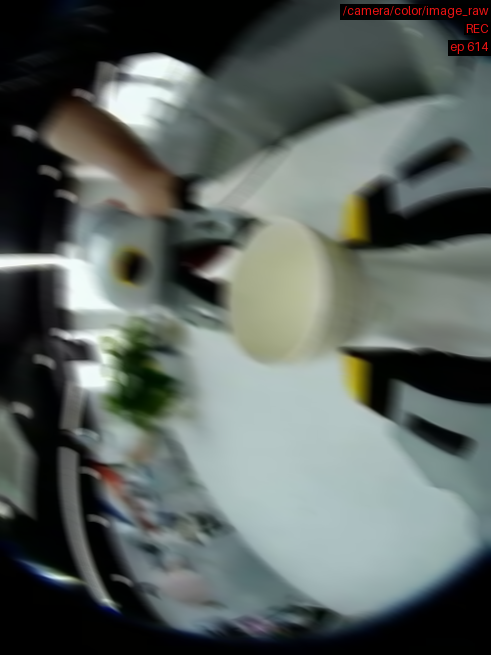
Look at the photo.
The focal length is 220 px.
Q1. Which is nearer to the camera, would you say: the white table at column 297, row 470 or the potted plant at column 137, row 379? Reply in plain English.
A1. It's the white table.

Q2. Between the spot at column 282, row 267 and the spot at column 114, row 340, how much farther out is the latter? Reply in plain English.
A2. Estimated 18.9 inches.

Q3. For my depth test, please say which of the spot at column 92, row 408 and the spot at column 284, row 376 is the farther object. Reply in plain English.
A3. The spot at column 92, row 408 is deeper.

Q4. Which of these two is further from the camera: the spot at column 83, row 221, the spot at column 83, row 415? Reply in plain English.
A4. The spot at column 83, row 415 is the farther one.

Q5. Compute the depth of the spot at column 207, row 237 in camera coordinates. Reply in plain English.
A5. Around 6.5 inches.

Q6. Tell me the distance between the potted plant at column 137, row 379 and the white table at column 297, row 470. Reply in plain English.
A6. Looks like 19.4 inches.

